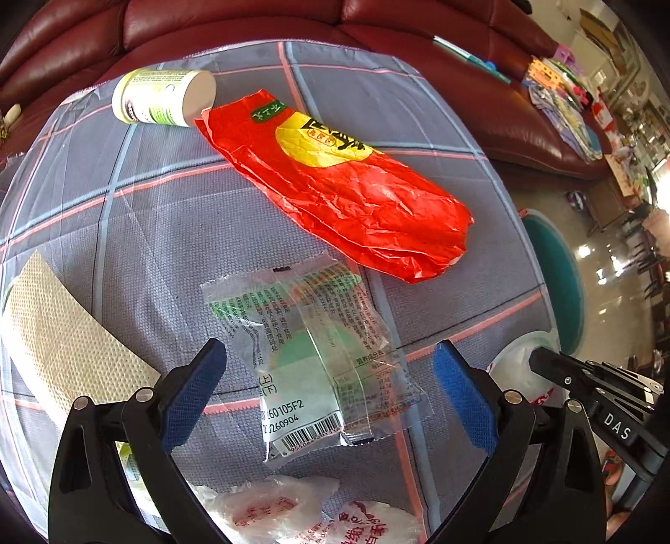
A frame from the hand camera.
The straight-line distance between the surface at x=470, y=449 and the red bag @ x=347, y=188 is 19.2 centimeters.
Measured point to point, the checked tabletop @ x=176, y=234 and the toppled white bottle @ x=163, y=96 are 11.4 centimeters apart.
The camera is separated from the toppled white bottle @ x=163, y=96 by 13.1 centimeters.
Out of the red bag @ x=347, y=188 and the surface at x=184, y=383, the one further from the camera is the red bag @ x=347, y=188.
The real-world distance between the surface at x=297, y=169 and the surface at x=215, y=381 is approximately 13.5 centimeters.
